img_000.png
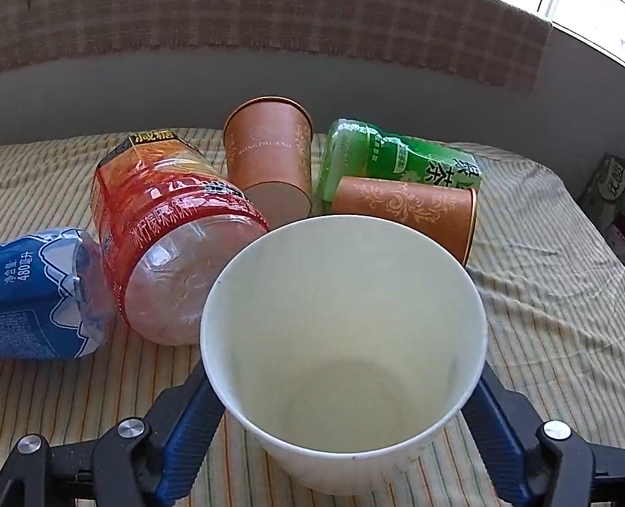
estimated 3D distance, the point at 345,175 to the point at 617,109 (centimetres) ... 65
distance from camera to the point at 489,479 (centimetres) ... 15
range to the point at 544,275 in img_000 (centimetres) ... 27
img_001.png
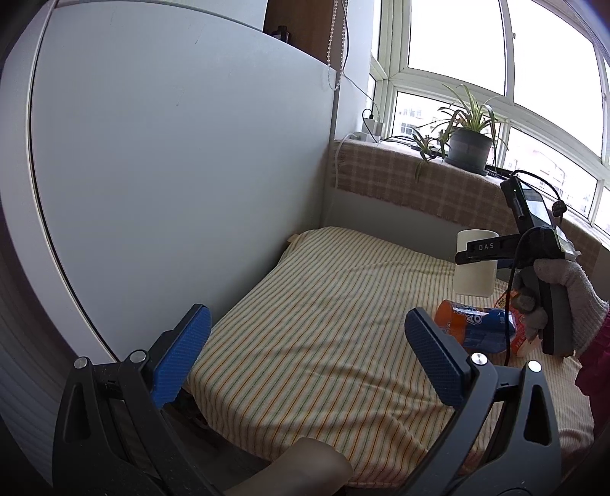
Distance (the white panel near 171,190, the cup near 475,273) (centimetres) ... 40
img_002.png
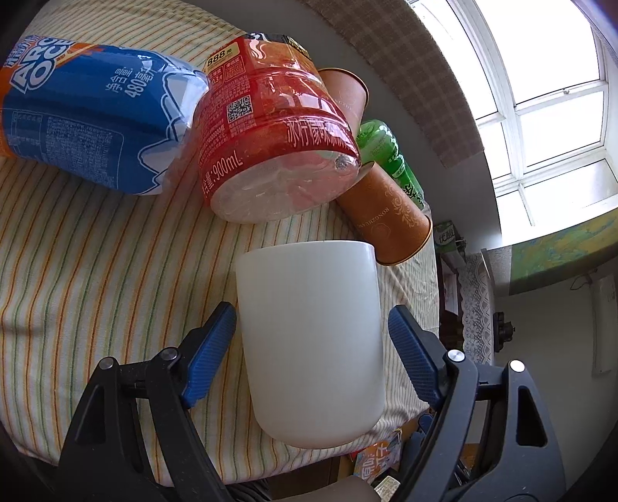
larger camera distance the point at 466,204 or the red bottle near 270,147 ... point at 466,204
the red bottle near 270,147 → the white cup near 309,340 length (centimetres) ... 7
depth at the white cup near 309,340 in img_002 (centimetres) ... 8
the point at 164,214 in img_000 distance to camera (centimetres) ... 14
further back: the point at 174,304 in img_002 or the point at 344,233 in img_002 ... point at 344,233 in img_002
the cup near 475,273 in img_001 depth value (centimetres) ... 26
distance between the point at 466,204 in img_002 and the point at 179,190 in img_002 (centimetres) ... 77
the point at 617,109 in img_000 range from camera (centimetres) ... 50
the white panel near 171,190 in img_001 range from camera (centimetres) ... 23
